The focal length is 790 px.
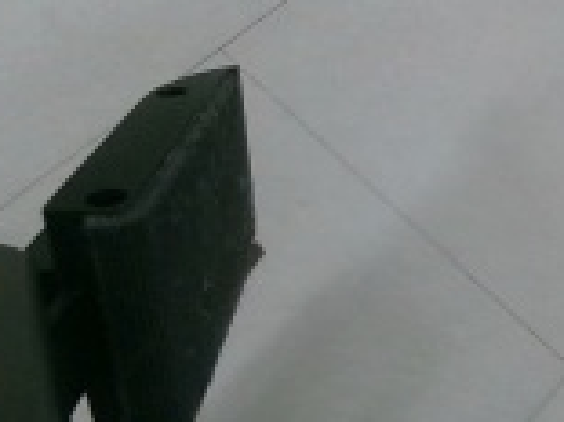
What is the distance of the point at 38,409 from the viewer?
6.6 cm

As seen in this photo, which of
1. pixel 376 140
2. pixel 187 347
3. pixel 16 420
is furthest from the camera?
pixel 376 140

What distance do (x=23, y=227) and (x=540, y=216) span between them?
9.4 cm

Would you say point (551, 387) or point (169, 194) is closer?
point (169, 194)

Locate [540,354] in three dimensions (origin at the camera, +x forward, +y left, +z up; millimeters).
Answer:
(133, -45, -25)

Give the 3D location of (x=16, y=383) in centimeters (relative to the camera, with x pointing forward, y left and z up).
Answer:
(6.9, 2.1, -1.4)

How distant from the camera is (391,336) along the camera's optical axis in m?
0.137

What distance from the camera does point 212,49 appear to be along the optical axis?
164mm

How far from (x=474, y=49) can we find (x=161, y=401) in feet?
0.342

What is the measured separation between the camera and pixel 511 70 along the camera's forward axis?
157mm

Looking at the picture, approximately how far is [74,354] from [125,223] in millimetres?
15

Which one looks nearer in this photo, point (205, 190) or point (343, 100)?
point (205, 190)

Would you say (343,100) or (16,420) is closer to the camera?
(16,420)

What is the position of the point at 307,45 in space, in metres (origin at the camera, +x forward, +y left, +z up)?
(0.163, -0.006, 0.034)

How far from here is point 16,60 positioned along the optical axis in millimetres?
166

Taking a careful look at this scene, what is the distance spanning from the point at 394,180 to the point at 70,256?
0.079m

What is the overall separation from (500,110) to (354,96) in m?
0.029

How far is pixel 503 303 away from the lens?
138mm

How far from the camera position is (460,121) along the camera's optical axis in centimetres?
15.3

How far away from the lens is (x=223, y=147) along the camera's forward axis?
3.99 inches

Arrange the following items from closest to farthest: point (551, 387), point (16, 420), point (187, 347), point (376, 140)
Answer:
point (16, 420) → point (187, 347) → point (551, 387) → point (376, 140)

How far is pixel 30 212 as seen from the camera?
0.497 feet

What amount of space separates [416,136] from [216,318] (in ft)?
0.222
